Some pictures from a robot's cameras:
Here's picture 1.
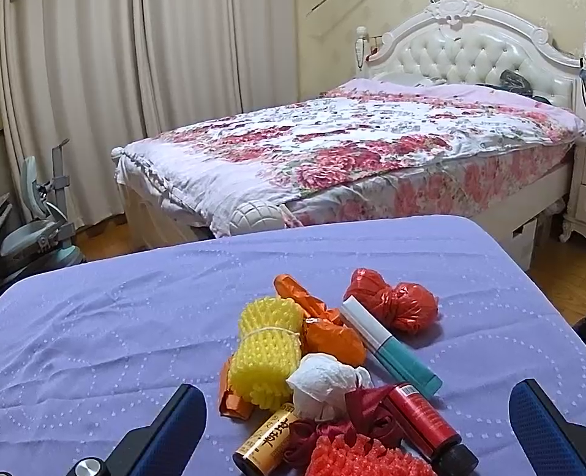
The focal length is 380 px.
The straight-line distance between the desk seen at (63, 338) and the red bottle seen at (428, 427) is 380 millimeters.
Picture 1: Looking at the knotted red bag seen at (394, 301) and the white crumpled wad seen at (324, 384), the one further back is the knotted red bag.
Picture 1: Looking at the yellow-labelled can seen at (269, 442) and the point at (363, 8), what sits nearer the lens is the yellow-labelled can seen at (269, 442).
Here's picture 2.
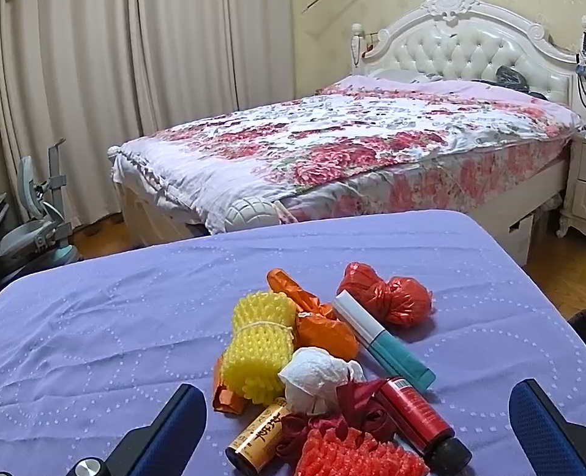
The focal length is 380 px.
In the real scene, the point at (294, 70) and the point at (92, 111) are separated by 1787 millimeters, point to point.
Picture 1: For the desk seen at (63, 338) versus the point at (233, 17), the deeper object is the point at (233, 17).
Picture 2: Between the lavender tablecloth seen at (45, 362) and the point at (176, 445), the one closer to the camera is the point at (176, 445).
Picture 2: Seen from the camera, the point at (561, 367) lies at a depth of 208 millimeters.
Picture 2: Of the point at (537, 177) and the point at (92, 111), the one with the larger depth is the point at (92, 111).
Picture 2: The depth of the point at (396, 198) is 813 millimeters.
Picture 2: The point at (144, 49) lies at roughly 2392 millimeters from the camera.
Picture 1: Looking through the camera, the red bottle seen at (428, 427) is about 181 millimeters away.
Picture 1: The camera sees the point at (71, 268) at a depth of 534 millimeters.
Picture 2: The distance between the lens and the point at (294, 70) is 3209 millimeters.
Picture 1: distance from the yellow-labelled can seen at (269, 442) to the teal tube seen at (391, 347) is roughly 106 millimeters
